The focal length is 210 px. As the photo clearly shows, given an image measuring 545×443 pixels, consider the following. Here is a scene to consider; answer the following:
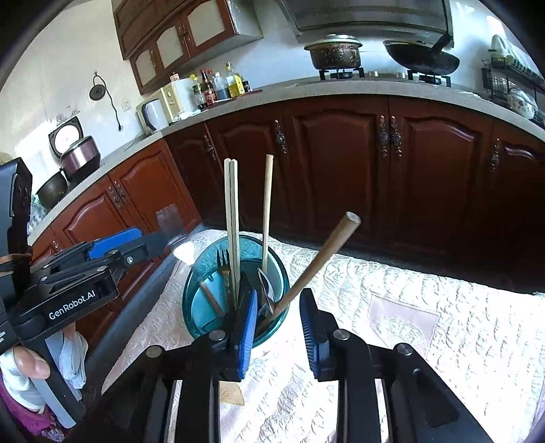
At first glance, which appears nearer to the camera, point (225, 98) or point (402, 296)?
point (402, 296)

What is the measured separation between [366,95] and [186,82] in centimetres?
117.5

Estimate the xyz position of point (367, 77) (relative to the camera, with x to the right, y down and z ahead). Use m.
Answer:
(0.337, -0.599, 0.533)

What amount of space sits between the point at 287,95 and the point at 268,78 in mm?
690

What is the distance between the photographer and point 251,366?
0.840 ft

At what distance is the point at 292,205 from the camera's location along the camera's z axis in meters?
1.00

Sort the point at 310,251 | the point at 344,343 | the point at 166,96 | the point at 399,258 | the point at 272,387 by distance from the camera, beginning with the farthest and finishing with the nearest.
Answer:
the point at 166,96 → the point at 399,258 → the point at 310,251 → the point at 272,387 → the point at 344,343

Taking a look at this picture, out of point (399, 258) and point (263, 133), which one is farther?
point (399, 258)

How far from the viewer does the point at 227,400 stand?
22.0 cm

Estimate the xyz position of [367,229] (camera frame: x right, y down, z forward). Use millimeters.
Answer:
(421, -59, 885)

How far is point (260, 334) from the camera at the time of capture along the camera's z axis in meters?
0.18

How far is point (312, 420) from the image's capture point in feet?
0.59

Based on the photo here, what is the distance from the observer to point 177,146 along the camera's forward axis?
1.05 metres

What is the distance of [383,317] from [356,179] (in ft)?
2.10

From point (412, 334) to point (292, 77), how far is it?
137.3 cm

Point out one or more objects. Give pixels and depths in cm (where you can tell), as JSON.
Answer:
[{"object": "wooden handle", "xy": [324, 259], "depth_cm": 12.5}, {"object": "pale embroidered cloth", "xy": [426, 307], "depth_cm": 21.0}, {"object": "metal spoon", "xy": [265, 290]}]

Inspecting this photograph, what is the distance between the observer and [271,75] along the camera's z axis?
1030 mm

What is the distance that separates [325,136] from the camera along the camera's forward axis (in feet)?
2.25
